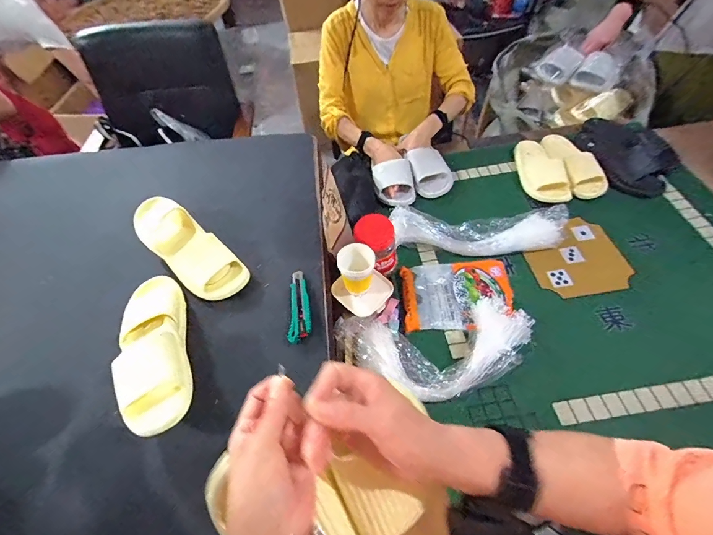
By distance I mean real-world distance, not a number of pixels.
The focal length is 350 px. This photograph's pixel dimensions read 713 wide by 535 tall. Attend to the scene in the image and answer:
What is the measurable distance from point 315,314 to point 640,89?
120.8 centimetres

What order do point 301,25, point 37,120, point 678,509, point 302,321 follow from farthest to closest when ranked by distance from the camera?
point 301,25 → point 37,120 → point 302,321 → point 678,509

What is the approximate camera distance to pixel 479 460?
0.929ft

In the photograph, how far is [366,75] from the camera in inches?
41.38

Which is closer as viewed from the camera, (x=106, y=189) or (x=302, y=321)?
(x=302, y=321)

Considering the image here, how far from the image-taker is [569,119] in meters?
1.171

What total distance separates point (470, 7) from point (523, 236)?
72.88 inches

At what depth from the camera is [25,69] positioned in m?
1.658

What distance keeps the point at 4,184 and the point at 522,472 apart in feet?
4.574

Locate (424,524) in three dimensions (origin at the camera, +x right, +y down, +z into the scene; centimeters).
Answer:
(7.9, 29.5, 40.1)

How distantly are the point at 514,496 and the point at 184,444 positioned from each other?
498 mm

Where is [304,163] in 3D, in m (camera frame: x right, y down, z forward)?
(-0.137, -0.271, 0.912)

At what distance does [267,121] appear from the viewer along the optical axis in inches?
92.06

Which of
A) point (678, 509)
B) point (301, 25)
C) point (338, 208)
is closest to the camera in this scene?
point (678, 509)

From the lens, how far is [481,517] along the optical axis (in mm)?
299

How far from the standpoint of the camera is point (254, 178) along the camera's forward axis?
0.885 meters

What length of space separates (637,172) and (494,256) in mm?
462

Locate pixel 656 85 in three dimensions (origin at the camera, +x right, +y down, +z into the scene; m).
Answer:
(0.902, -0.546, 1.048)

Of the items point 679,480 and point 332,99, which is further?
point 332,99

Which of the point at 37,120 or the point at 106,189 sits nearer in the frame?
the point at 106,189

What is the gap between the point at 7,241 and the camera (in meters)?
0.951

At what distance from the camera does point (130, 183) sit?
1.058 meters

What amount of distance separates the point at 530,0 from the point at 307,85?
144.3 cm
